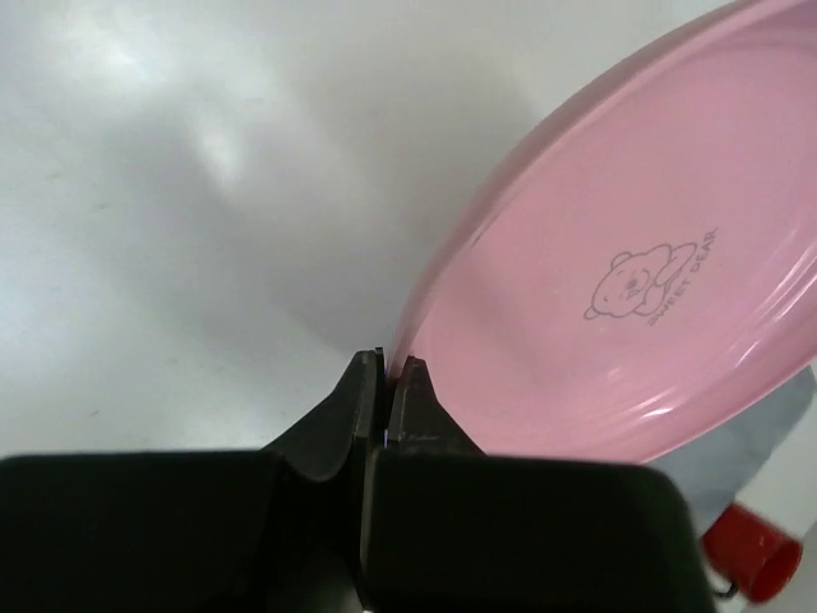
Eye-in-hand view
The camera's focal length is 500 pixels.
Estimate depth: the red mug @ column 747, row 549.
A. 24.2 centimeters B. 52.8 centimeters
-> B.
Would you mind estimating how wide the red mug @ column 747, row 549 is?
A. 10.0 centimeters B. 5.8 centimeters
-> A.
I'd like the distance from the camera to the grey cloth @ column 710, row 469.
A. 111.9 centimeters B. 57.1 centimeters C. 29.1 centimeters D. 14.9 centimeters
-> B.
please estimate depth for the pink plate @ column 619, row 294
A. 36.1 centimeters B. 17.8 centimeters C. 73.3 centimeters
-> B.
